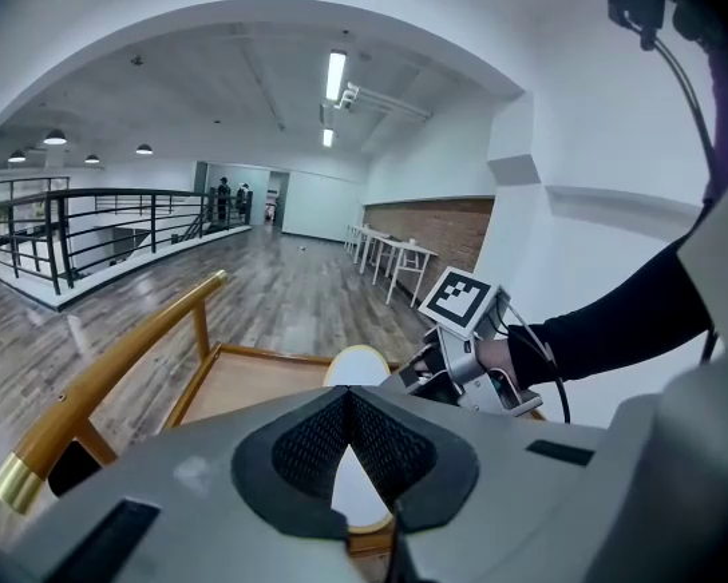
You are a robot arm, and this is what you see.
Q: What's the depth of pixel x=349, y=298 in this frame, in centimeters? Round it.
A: 242 cm.
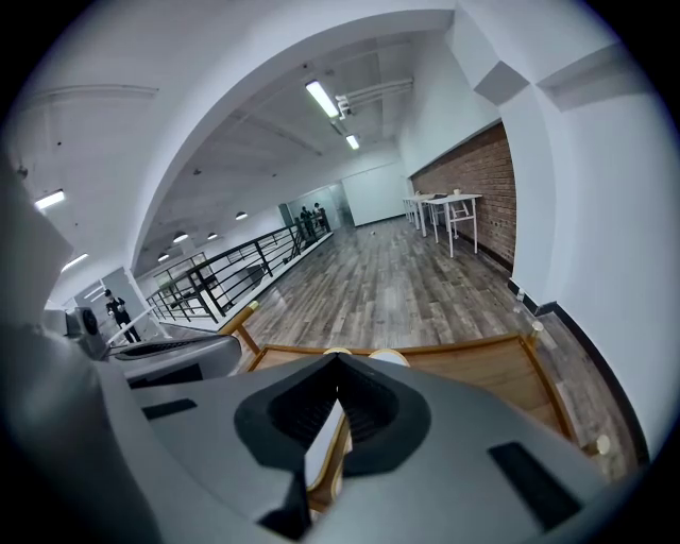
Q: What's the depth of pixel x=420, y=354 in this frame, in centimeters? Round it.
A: 28 cm.
